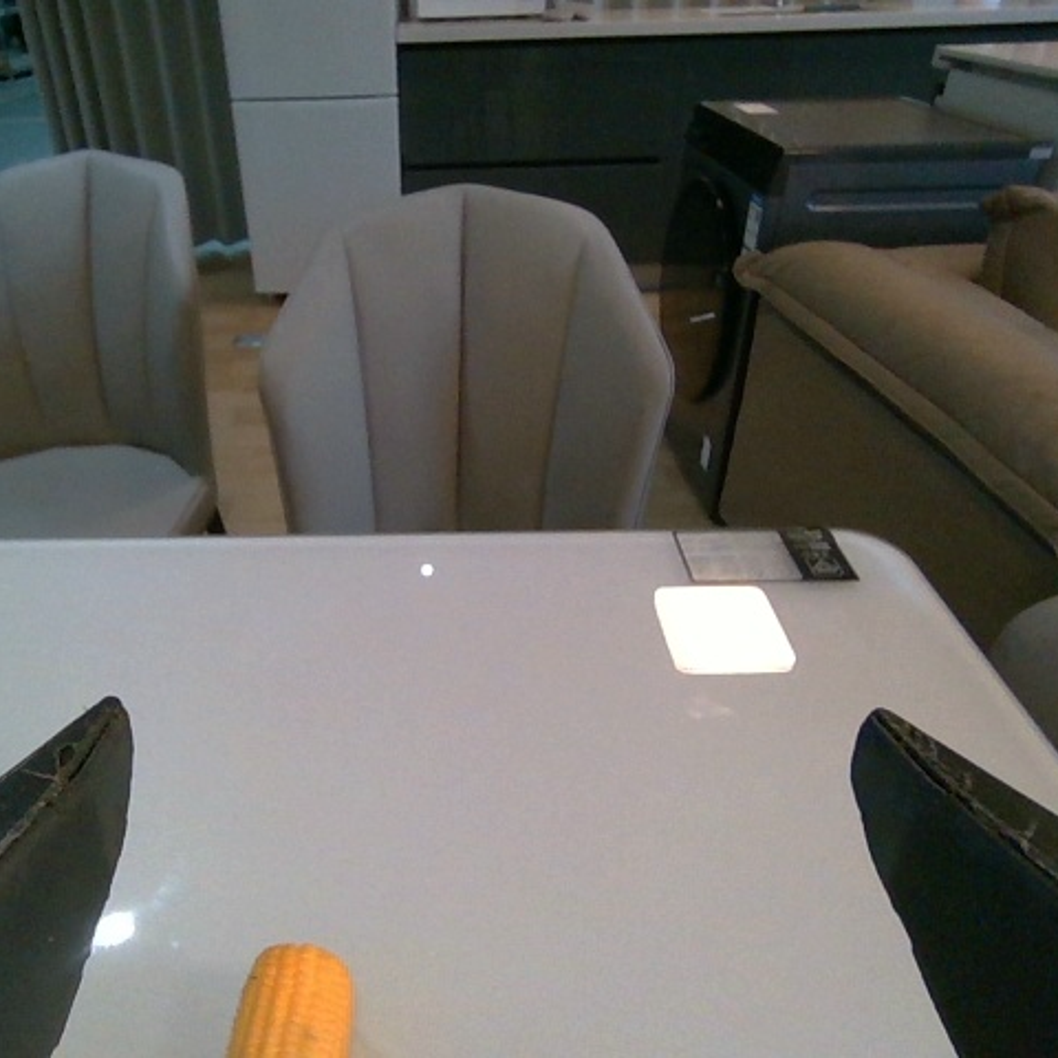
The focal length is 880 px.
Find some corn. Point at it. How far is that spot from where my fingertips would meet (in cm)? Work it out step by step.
Where the fingertips would meet: at (488, 736), depth ≈ 10.0 cm
Corn: at (298, 997), depth ≈ 37.1 cm
Forward = object depth − fingertip depth = 37.1 − 10.0 = 27.1 cm
Right of the fingertips ≈ -5.9 cm
Down from the fingertips ≈ 17.2 cm
Straight-line distance = √(forward² + right² + down²) = √(27.1² + (-5.9)² + 17.2²) = 32.6 cm
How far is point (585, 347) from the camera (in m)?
1.02
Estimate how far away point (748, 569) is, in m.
0.74
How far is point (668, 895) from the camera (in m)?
0.48
